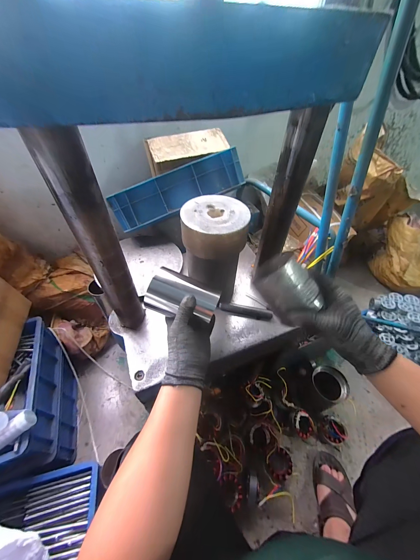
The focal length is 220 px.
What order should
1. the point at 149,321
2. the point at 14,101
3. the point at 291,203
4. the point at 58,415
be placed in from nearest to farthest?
the point at 14,101, the point at 291,203, the point at 149,321, the point at 58,415

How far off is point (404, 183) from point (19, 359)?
1.581 meters

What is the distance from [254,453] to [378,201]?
1168mm

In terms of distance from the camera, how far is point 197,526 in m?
0.363

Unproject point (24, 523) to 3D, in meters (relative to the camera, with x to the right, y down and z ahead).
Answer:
(-0.484, 0.636, 0.584)

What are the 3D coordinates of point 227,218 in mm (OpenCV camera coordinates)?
(36, -127, 461)

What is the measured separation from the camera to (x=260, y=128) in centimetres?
100.4

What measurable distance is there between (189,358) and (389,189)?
1130 millimetres

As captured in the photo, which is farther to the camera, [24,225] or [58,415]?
[24,225]

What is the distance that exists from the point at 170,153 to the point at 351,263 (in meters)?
1.237

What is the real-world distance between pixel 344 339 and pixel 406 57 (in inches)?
58.89

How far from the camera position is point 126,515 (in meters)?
0.272

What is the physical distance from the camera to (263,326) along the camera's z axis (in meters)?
0.586

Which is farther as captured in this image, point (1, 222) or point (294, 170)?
point (1, 222)

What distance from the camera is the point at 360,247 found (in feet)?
4.389

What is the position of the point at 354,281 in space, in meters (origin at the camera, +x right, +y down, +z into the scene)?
(0.879, 0.009, 1.355)

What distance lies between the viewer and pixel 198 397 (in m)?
0.368

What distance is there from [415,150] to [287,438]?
2.011 m

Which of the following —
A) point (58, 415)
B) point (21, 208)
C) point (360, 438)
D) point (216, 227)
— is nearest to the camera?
point (216, 227)

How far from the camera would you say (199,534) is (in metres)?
0.359

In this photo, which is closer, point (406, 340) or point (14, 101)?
point (14, 101)

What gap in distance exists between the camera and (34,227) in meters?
0.952

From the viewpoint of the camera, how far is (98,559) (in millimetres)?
249
